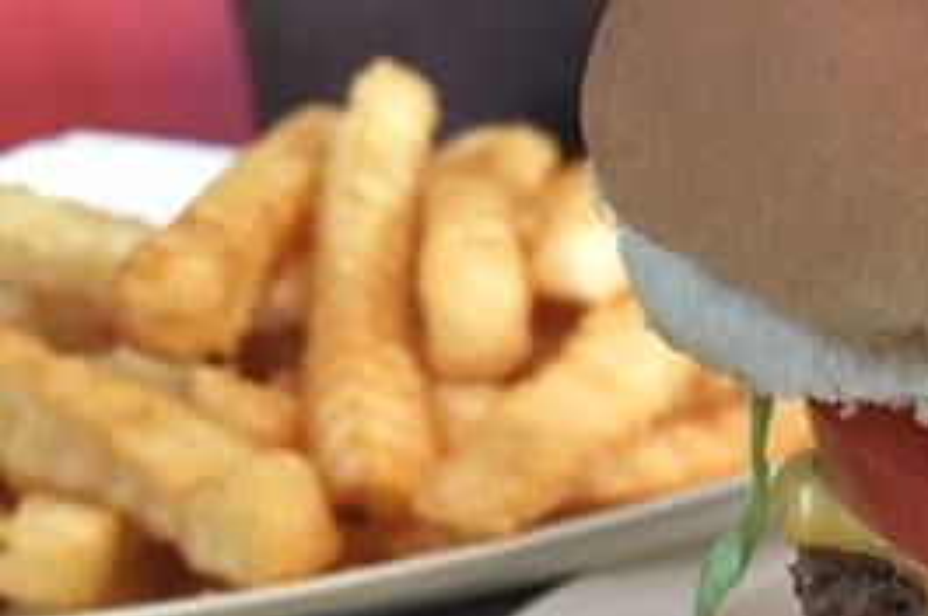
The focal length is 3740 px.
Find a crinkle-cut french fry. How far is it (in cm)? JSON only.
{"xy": [369, 299], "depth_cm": 44.4}
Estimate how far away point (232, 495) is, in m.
0.396
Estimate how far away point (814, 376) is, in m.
0.293
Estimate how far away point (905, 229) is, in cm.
28.0
